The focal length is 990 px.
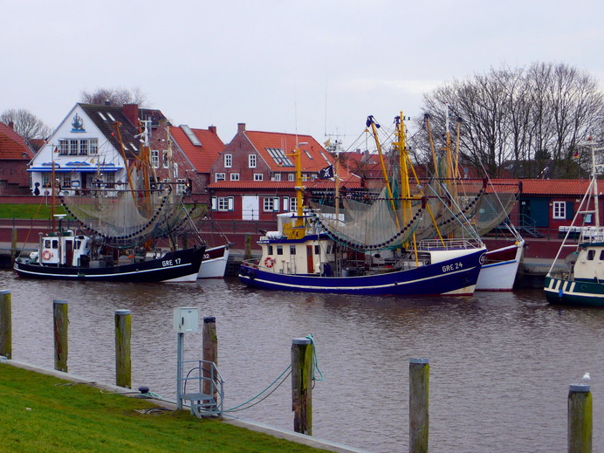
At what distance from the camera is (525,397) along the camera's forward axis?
74.6ft

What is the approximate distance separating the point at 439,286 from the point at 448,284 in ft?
1.25

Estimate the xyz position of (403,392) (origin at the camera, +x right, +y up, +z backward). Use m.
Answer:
(2.40, -3.91, -23.32)

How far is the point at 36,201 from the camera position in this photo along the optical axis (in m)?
76.9

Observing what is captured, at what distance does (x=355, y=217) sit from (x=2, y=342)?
23463mm

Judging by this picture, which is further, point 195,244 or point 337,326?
point 195,244

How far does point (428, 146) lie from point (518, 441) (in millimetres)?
47502

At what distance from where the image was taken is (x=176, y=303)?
134 ft

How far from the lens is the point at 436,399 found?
22.5 meters

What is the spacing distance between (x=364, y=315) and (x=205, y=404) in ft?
65.4

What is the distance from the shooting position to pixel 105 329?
1308 inches

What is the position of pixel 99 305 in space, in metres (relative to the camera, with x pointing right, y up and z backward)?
(-8.31, -3.22, -40.44)

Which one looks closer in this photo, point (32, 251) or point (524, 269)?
point (524, 269)

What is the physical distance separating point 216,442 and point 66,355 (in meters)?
7.89

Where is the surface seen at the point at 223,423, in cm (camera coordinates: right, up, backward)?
(-135, -337, -1691)

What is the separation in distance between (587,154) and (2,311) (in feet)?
153

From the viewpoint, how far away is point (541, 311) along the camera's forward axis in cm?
3762

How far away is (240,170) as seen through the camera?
3050 inches

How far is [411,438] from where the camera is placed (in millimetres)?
15662

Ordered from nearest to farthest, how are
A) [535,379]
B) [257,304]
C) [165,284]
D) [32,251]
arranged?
[535,379]
[257,304]
[165,284]
[32,251]

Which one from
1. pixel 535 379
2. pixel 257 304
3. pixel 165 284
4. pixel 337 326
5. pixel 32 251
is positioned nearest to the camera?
pixel 535 379

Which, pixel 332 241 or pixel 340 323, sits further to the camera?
pixel 332 241

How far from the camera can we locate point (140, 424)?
16342 millimetres
